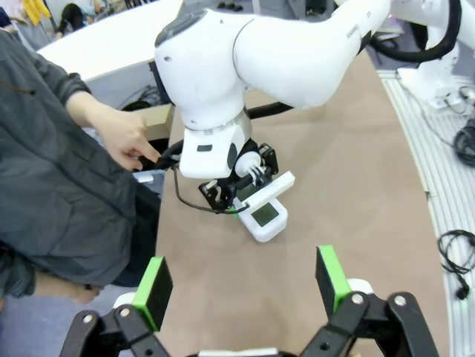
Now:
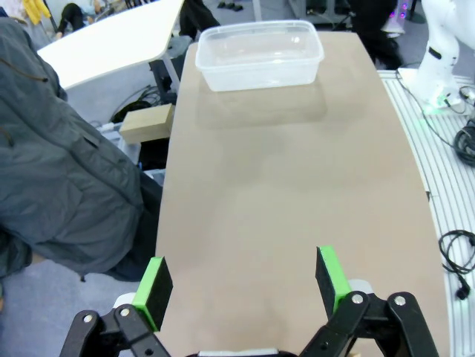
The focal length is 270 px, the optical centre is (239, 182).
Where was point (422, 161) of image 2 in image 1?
[422, 161]
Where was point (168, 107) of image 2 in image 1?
[167, 107]
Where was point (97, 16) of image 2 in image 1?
[97, 16]
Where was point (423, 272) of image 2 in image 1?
[422, 272]
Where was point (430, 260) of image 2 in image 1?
[429, 261]
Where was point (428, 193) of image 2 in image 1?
[427, 193]
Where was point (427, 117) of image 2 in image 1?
[427, 117]
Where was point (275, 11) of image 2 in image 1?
[275, 11]
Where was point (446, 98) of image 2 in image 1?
[446, 98]
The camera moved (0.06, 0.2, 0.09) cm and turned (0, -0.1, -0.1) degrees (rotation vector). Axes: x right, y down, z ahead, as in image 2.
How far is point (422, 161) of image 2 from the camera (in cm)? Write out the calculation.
Match in image 1: (422, 161)
Lens distortion: too large to triangulate
Estimated depth ≈ 68.7 cm
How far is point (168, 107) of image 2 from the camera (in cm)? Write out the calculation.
Match in image 1: (167, 107)
Lens distortion: small
Without the rotation = (167, 107) rotated by (0, 0.1, 0.1) degrees = (168, 107)
Shift in x = 168 - 168 = 0 px, too small to triangulate
Estimated depth ≈ 165.1 cm
